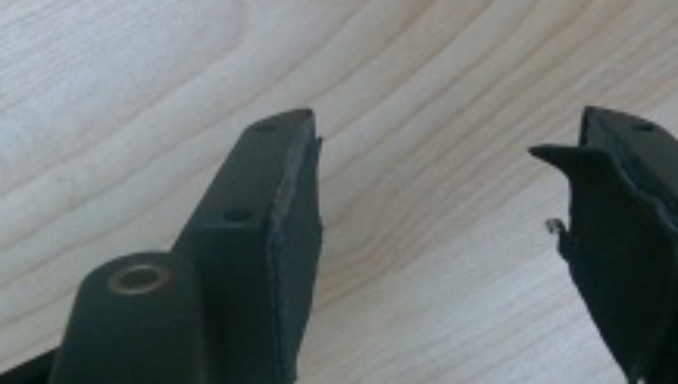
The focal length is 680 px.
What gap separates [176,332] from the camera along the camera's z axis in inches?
2.77

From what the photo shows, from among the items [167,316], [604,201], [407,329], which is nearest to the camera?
[167,316]

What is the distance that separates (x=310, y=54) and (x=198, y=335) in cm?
12.3

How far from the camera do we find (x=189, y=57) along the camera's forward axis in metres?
0.181

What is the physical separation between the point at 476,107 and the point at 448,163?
0.057 ft

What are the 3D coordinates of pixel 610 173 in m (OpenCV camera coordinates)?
(0.039, -0.003, 0.095)

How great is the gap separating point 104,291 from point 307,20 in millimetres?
121

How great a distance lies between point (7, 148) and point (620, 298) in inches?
5.95

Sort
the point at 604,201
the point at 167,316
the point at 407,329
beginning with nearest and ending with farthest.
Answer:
1. the point at 167,316
2. the point at 604,201
3. the point at 407,329

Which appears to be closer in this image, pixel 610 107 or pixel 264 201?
pixel 264 201

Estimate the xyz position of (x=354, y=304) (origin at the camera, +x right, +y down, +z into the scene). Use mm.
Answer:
(4, 29, 175)

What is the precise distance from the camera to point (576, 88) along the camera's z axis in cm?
18.1

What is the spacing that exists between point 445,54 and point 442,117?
17mm

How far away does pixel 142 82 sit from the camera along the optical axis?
0.180m

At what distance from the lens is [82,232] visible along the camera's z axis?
0.576 feet

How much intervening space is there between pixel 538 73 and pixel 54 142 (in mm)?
128

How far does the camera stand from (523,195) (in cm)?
17.8

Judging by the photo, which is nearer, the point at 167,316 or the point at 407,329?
the point at 167,316

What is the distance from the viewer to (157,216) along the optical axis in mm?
176

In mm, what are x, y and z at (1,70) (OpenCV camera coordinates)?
(-85, -31, 180)

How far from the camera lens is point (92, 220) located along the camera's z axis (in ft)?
0.577

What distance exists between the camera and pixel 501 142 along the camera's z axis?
180mm

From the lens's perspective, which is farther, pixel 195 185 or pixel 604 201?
pixel 195 185
